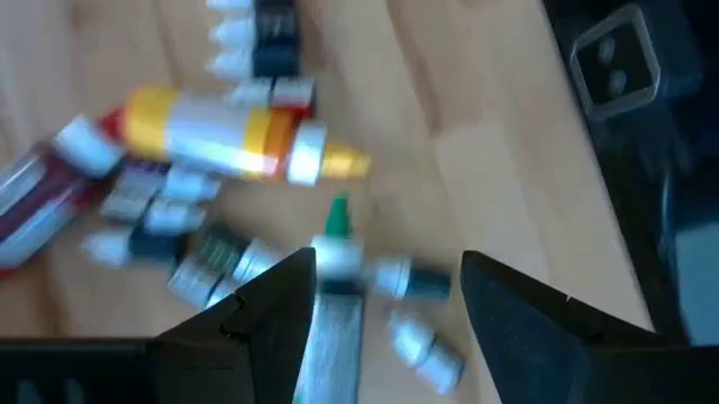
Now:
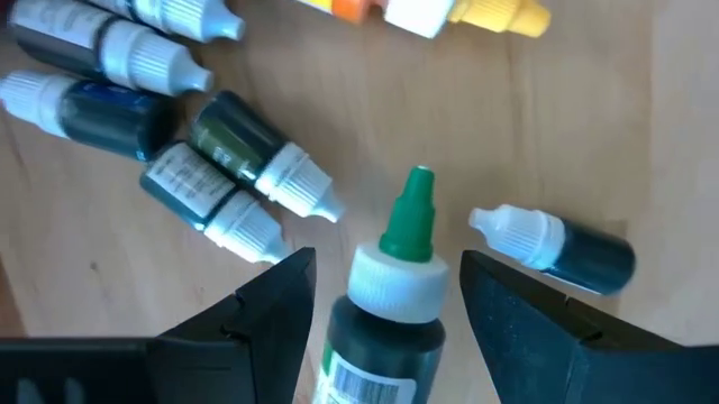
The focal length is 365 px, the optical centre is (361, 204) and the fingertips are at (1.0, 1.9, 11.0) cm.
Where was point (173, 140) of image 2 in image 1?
[183, 259]
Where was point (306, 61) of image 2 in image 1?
[253, 202]
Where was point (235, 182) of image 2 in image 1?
[221, 272]
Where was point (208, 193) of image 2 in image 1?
[206, 283]
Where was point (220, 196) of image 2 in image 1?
[213, 283]
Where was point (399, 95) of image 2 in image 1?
[305, 212]
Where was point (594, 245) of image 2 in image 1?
[429, 272]
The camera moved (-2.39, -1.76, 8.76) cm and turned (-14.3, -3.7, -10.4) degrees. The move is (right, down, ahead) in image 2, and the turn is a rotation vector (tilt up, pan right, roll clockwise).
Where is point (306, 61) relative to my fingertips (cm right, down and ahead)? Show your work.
In image 1: (253, 202)
Lens distortion: small
Without the rotation = (253, 202) rotated by (14.3, 3.7, 10.4) degrees = (285, 92)
Disparity in y = 92 - 61 = 31 px
Pixels from centre = 92 - 204 = -112 px
Depth = (focal length * move down - pixels from centre * move ahead) / disparity = (365 * (-1.76) - (-112) * 8.76) / 31 = (-642.4 - (-981.12)) / 31 = 338.72 / 31 = 10.9 cm
Right of the camera = (x - centre x) * depth / focal length = (306 - 361) * 10.9 / 365 = -1.6 cm
Down from the camera = (y - centre y) * depth / focal length = (61 - 204) * 10.9 / 365 = -4.3 cm
From the fingertips = (right, down, depth) - fingertips = (-1.6, -4.3, 10.9) - (1.0, 1.9, 11.0) = (-2.6, -6.2, -0.1) cm
If I closed now, would that point be between the fingertips? no
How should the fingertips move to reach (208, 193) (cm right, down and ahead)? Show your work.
In image 1: (206, 283)
Lens distortion: small
Without the rotation = (206, 283) rotated by (14.3, 3.7, 10.4) degrees = (232, 164)
Disparity in y = 164 - 193 = -29 px
Pixels from centre = 164 - 204 = -40 px
Depth = (focal length * move down - pixels from centre * move ahead) / disparity = (365 * (-1.76) - (-40) * 8.76) / (-29) = (-642.4 - (-350.4)) / (-29) = -292 / (-29) = 10.1 cm
Right of the camera = (x - centre x) * depth / focal length = (208 - 361) * 10.1 / 365 = -4.2 cm
Down from the camera = (y - centre y) * depth / focal length = (193 - 204) * 10.1 / 365 = -0.3 cm
From the fingertips = (right, down, depth) - fingertips = (-4.2, -0.3, 10.1) - (1.0, 1.9, 11.0) = (-5.2, -2.2, -0.9) cm
If I closed now, would that point be between the fingertips? no
